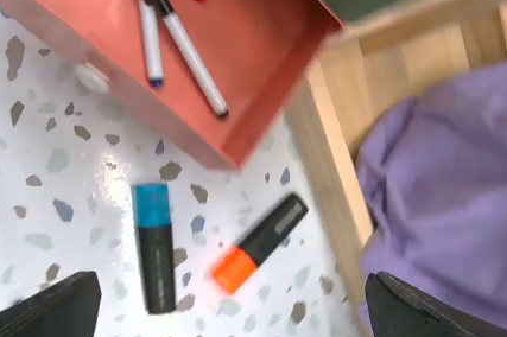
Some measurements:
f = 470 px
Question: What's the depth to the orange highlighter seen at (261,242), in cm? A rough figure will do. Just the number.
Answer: 40

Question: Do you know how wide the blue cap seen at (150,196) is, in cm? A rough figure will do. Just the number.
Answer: 3

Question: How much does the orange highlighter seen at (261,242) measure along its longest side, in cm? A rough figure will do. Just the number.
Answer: 11

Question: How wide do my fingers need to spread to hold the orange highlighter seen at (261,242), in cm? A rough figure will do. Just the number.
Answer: 3

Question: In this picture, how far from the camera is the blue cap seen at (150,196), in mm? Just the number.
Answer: 363

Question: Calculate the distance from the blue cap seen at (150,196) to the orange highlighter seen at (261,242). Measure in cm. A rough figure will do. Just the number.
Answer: 10

